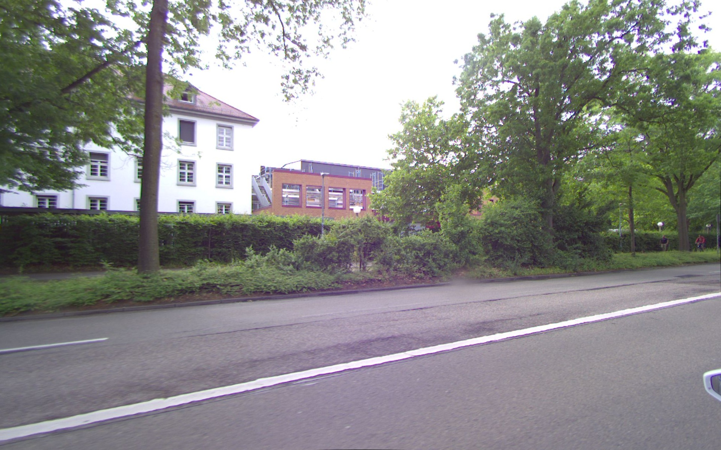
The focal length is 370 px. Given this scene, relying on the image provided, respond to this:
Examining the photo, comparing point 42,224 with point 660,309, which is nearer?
point 660,309

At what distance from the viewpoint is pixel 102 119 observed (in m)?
12.6

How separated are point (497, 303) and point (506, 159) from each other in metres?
11.5

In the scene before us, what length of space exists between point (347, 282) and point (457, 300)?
3904mm

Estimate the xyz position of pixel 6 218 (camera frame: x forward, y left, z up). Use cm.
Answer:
(1532, 1480, 36)

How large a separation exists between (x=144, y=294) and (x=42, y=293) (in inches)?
75.1

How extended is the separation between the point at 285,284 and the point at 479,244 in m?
9.53

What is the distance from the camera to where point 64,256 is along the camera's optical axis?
49.3ft

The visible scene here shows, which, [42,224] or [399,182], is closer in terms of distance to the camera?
[42,224]

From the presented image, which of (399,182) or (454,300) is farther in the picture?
(399,182)

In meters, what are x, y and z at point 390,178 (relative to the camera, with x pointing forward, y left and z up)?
(24.67, -1.81, 3.14)

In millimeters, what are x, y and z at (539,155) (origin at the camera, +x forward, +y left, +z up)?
(18345, -8736, 3460)

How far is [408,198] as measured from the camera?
2516 cm

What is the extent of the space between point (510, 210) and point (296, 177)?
75.8 ft

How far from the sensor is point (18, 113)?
934cm

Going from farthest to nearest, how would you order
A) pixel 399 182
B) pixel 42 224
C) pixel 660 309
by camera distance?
1. pixel 399 182
2. pixel 42 224
3. pixel 660 309

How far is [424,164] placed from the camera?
24.8 metres

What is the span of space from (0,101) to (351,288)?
9.91 metres

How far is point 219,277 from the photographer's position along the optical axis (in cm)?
973

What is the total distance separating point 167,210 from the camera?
18.4m

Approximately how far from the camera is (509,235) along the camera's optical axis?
1665 centimetres

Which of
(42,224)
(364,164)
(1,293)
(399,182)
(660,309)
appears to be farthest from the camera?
(364,164)

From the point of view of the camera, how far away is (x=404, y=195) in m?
24.9
